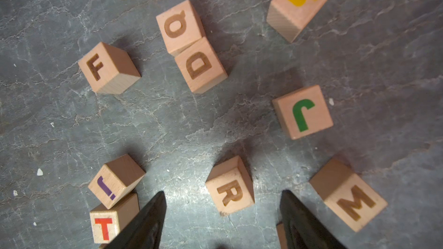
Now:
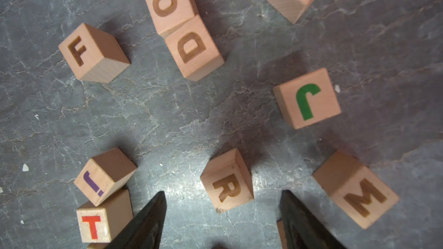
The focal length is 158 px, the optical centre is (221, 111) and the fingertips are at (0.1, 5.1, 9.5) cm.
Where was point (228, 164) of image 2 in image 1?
[231, 171]
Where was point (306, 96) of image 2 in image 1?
[302, 110]
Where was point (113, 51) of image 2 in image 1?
[126, 66]
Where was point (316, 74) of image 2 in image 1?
[310, 91]
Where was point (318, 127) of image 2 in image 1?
[313, 136]
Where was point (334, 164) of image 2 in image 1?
[328, 172]
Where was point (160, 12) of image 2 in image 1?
[170, 33]
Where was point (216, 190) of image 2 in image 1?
[220, 194]
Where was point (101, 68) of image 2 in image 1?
[115, 82]
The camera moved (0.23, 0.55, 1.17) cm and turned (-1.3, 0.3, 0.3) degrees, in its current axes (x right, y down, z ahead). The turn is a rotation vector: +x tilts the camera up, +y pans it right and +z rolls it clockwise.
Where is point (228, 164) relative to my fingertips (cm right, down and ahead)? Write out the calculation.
Match in image 1: (231, 171)
Lens distortion: small
With the camera's turn undone = (231, 171) rotated by (1.3, -0.3, -0.3) degrees = (230, 167)
Disparity in y = 167 - 164 = 3 px, too small to triangulate
Estimated depth ≈ 11.5 cm
Right of the camera ≈ 0.5 cm
Down from the camera ≈ 3.6 cm
Offset = (right, down, depth) - fingertips = (0.5, 3.6, 11.5) - (0.1, 5.1, 9.5) = (0.4, -1.5, 2.0) cm
If I closed now, would that point be between the fingertips? no
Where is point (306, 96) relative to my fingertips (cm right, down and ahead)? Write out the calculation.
Match in image 1: (302, 110)
Lens distortion: small, but non-square pixels can throw off triangulation
Estimated depth ≈ 10.1 cm
Right of the camera = (x - centre x) · depth / focal length = (306 - 221) · 10.1 / 158 = 5.4 cm
Down from the camera = (y - centre y) · depth / focal length = (96 - 111) · 10.1 / 158 = -1.0 cm
Offset = (right, down, depth) - fingertips = (5.4, -1.0, 10.1) - (0.1, 5.1, 9.5) = (5.3, -6.1, 0.6) cm
If I closed now, would that point be between the fingertips? no
